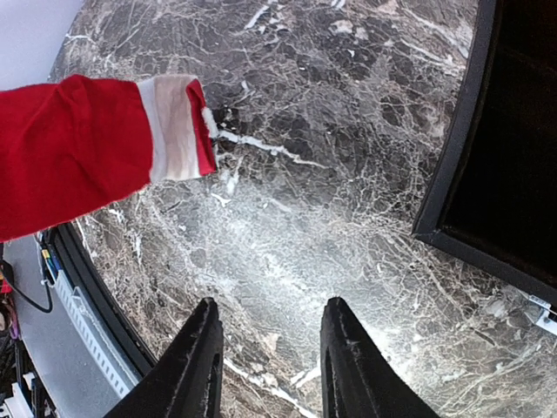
Input: how far are the fingertips from the red fabric located at (x=76, y=141)? Roughly is fine. Don't use digits.
Output: One hundred twenty-four millimetres
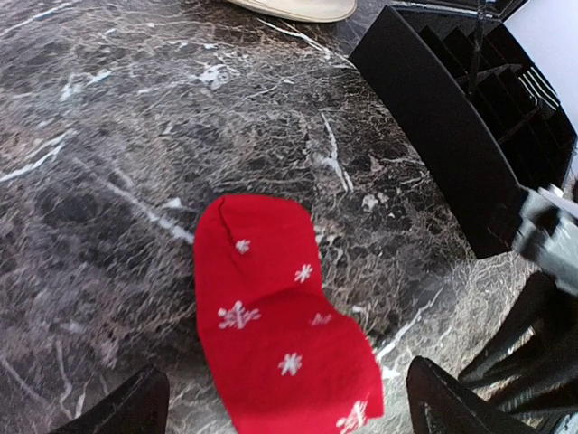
Input: how far are the fingertips from the red fabric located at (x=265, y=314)? Roughly is fine. Don't use digits.
Output: Seventy-six millimetres
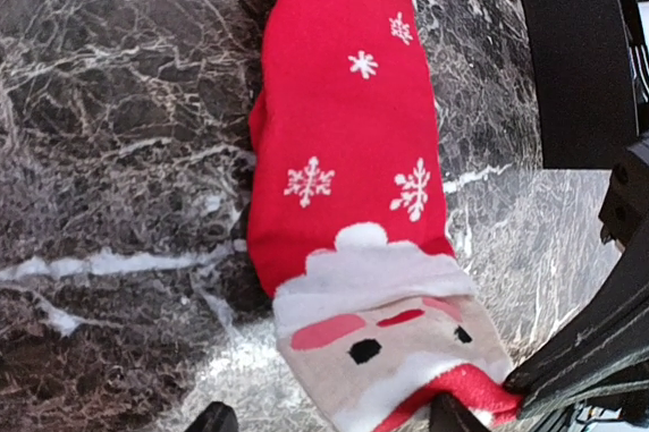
Input: how far are the fingertips from the red sock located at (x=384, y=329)? Roughly is fine. Don't use digits.
Output: Twenty-six millimetres
